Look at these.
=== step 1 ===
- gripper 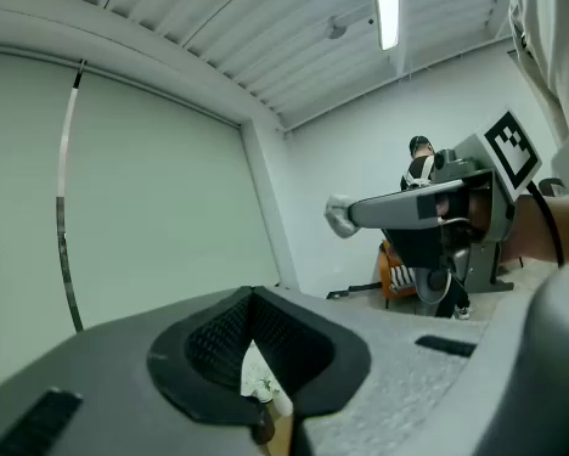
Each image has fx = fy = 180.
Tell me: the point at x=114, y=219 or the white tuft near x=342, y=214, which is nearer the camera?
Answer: the white tuft near x=342, y=214
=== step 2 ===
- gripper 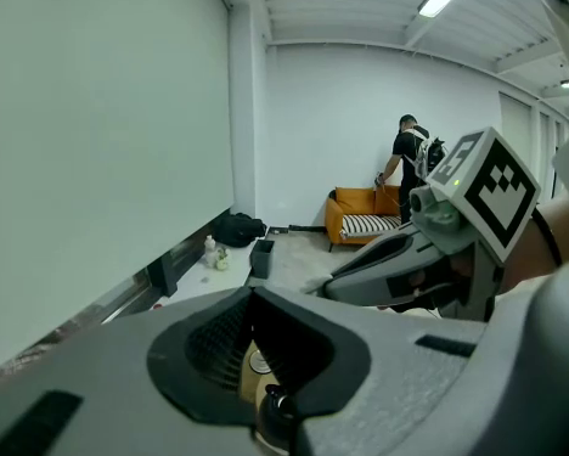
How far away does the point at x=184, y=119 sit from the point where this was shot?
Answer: about 0.77 metres
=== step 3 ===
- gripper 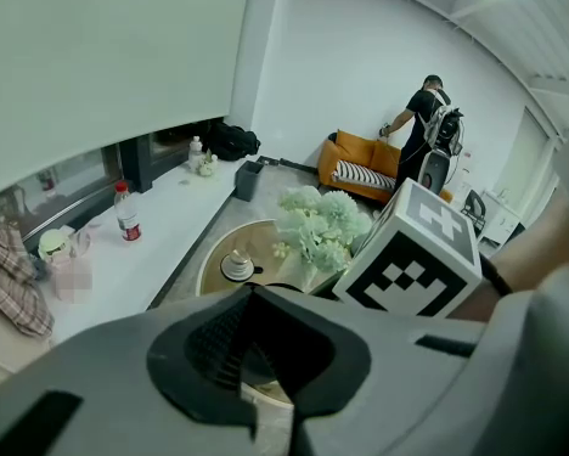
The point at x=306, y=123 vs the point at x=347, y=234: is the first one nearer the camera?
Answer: no
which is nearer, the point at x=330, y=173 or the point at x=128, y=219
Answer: the point at x=128, y=219
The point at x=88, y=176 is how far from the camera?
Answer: about 0.52 metres
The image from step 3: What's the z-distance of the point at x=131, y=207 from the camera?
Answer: about 0.42 metres
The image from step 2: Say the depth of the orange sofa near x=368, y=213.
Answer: about 2.52 metres
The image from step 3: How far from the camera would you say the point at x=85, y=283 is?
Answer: about 0.34 metres
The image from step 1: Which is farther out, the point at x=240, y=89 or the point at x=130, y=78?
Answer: the point at x=240, y=89
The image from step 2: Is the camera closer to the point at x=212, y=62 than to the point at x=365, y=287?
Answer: no
